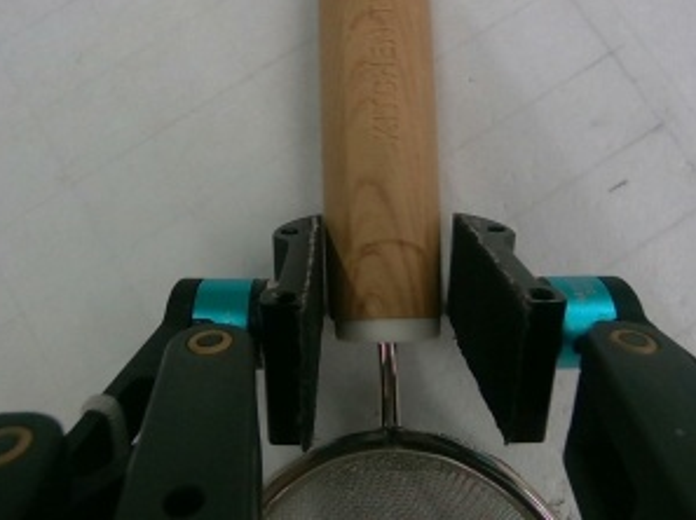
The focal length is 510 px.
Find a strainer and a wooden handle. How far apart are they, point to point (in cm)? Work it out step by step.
Strainer: at (392, 471), depth ≈ 8.5 cm
Wooden handle: at (378, 90), depth ≈ 9.8 cm
Difference across the image ≈ 6.8 cm
Depth difference = 9.8 - 8.5 = 1.3 cm
Distance = √(difference across the image² + depth difference²) = √(6.8² + 1.3²) = 6.9 cm
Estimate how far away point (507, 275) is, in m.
0.073
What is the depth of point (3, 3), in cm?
12.0
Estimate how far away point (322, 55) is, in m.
0.107
